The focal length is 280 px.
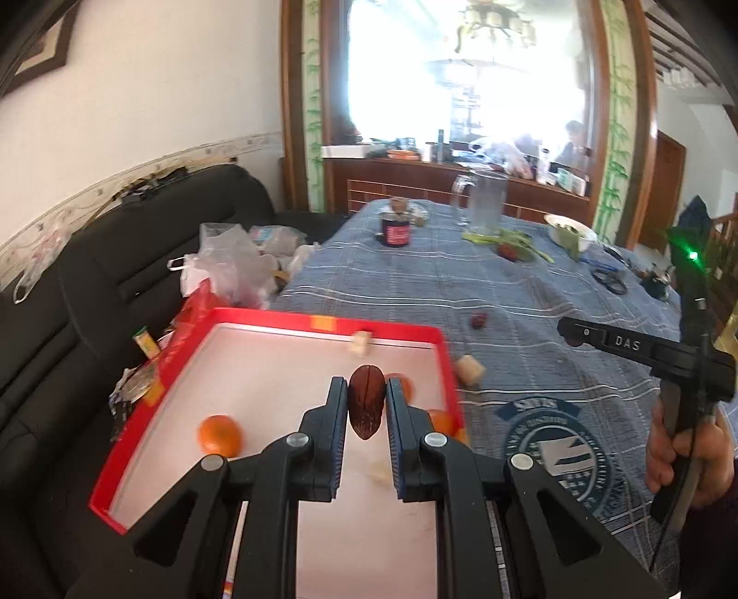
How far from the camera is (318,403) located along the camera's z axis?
0.778 ft

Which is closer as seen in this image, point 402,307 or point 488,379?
point 488,379

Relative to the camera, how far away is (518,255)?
19.49 inches

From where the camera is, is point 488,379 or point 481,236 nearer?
point 488,379

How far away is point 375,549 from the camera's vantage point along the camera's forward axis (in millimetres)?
138

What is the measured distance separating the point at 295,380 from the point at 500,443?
0.643 feet

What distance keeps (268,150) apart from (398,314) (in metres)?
1.574

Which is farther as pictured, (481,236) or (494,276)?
(481,236)

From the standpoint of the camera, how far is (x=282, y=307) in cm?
36.1

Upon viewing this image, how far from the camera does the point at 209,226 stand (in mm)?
767

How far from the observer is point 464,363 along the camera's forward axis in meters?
0.262

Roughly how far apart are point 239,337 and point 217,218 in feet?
3.104

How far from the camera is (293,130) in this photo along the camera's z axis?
49.26 inches

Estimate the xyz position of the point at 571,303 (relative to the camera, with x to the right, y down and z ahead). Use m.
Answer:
(0.305, -0.013, 0.344)

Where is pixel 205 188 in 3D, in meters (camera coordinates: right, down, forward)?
(-0.659, -0.510, 0.953)

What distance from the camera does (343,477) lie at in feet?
0.597

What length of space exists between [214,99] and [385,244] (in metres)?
1.306

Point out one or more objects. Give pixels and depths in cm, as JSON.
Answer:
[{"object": "tray", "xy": [322, 322], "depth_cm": 30.2}, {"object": "date", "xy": [366, 402], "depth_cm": 11.0}]
